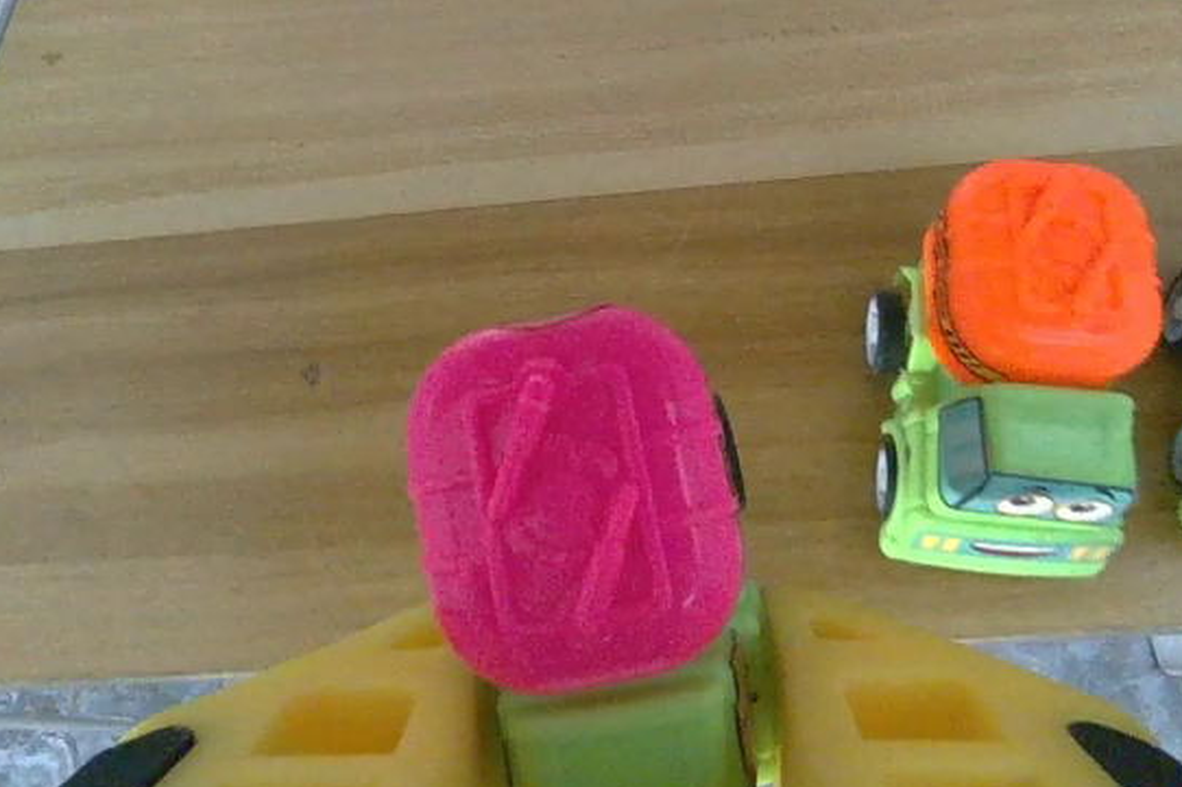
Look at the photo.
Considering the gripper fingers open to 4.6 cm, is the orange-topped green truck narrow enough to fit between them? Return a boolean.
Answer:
True
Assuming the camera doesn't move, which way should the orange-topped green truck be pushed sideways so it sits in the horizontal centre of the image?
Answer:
left
